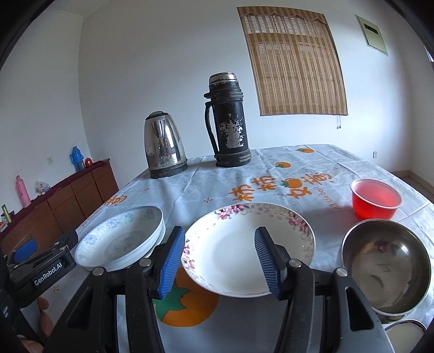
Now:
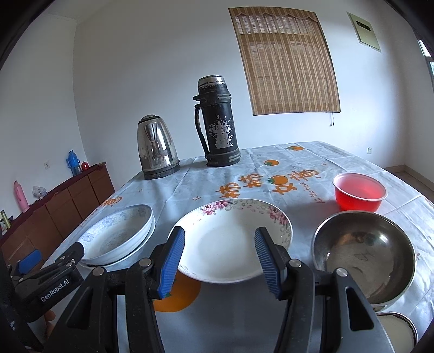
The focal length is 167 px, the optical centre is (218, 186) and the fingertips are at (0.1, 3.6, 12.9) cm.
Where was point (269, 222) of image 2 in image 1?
[287, 229]
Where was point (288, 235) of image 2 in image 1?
[311, 243]
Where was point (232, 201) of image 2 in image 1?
[249, 205]
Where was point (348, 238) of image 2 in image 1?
[370, 248]
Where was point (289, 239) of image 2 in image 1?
[312, 248]
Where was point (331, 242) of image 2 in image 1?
[354, 251]
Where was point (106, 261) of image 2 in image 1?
[113, 268]
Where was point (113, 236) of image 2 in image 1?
[118, 238]
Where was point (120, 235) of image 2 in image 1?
[126, 238]
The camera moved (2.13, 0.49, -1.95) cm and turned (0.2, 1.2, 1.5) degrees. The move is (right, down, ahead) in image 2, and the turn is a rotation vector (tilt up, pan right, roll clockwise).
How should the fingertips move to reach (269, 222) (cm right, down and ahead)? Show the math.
Same point in image 1: (287, 229)
Lens distortion: too large to triangulate
Depth ≈ 25.2 cm
Right of the camera ≈ 8.0 cm
Down from the camera ≈ 5.7 cm
From the fingertips = (right, down, depth) − fingertips = (8.0, 5.7, 25.2) − (0.1, 3.6, 12.9) = (7.9, 2.1, 12.3) cm
Between the fingers? no
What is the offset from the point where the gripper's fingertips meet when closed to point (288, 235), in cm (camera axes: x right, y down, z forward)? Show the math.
Same point in image 1: (311, 243)
Lens distortion: too large to triangulate
Depth ≈ 19.3 cm
Right of the camera ≈ 8.9 cm
Down from the camera ≈ 6.2 cm
From the fingertips = (right, down, depth) − fingertips = (8.9, 6.2, 19.3) − (0.1, 3.6, 12.9) = (8.8, 2.6, 6.4) cm
Between the fingers? no
